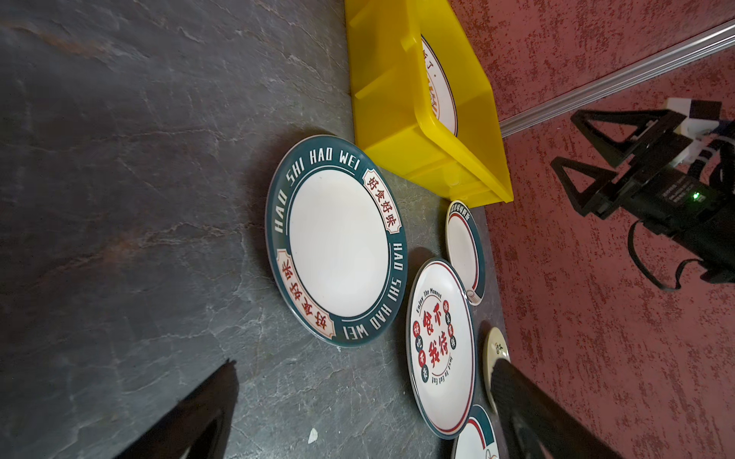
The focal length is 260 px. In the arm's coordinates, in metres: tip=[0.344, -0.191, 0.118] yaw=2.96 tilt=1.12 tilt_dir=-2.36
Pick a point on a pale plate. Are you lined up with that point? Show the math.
Pale plate: at (335, 233)
Where the gripper would land if it went straight down: (231, 357)
Offset right in the picture ≈ 0.075 m
Offset up in the picture ≈ 0.094 m
Picture right, in the arm's axes = (cos(yaw), sin(yaw)) = (cos(2.96), sin(2.96)) = (-0.984, 0.181)
Picture up, in the arm's axes = (-sin(yaw), cos(yaw)) = (-0.181, -0.984)
Move = offset right * picture right + offset up * picture up = 0.075 * (-0.984, 0.181) + 0.094 * (-0.181, -0.984) = (-0.091, -0.079) m
Goal = tip + move = (0.344, -0.191) + (-0.091, -0.079) = (0.253, -0.270) m
Length of the move = sqrt((-0.091)^2 + (-0.079)^2) = 0.121 m
Lined up (within 0.02 m)? 0.121 >= 0.02, so no
